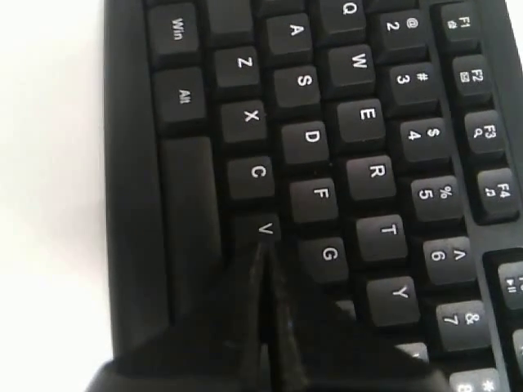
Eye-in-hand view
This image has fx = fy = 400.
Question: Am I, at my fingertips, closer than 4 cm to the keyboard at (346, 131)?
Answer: No.

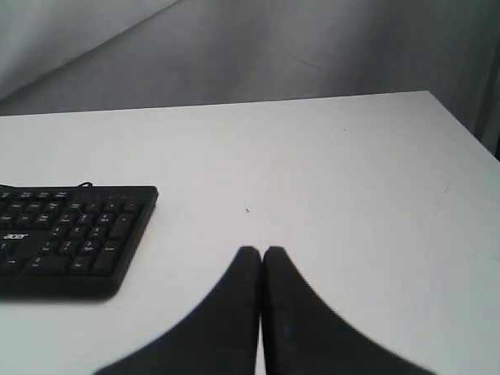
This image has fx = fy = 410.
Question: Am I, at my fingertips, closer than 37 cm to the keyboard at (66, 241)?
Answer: Yes.

